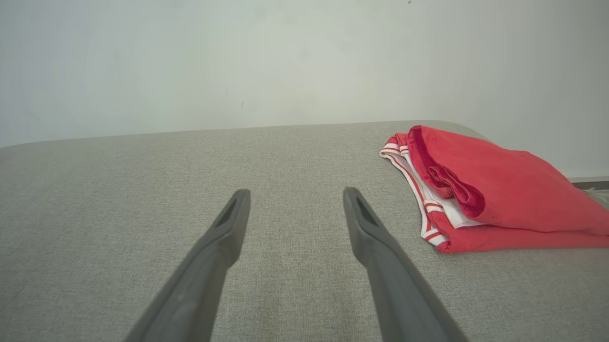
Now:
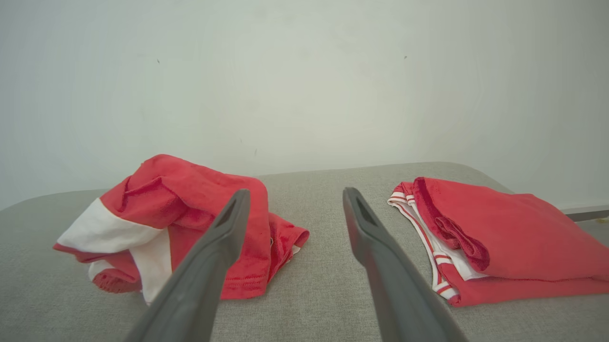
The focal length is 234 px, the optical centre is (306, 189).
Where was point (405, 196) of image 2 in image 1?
[398, 147]
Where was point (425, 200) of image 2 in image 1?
[419, 150]
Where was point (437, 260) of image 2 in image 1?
[428, 208]
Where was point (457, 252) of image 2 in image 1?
[450, 201]
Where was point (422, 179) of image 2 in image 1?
[418, 128]
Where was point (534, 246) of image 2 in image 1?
[529, 196]
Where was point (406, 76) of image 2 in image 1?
[409, 24]
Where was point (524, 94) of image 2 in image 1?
[529, 54]
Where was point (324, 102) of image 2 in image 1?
[318, 50]
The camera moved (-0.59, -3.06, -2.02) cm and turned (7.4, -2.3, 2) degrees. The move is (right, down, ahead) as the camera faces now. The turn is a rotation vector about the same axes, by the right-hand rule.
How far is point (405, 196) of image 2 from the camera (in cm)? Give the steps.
Same point in image 1: (398, 147)
Lens distortion: small
Corrected for the turn = (398, 147) rotated by (-7.4, 2.3, -2) degrees = (406, 174)
Parallax in y = 174 - 196 = -22 px
Pixels from centre = 174 - 189 = -15 px
Depth = (focal length * move down - pixels from centre * move ahead) / parallax = (234 * (-3.06) - (-15) * (-2.02)) / (-22) = (-716.04 - 30.3) / (-22) = -746.34 / (-22) = 33.9 cm
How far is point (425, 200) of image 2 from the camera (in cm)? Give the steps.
Same point in image 1: (419, 150)
Lens distortion: small
Corrected for the turn = (419, 150) rotated by (-7.4, 2.3, -2) degrees = (428, 176)
Parallax in y = 176 - 200 = -24 px
Pixels from centre = 176 - 189 = -13 px
Depth = (focal length * move down - pixels from centre * move ahead) / parallax = (234 * (-3.06) - (-13) * (-2.02)) / (-24) = (-716.04 - 26.26) / (-24) = -742.3 / (-24) = 30.9 cm
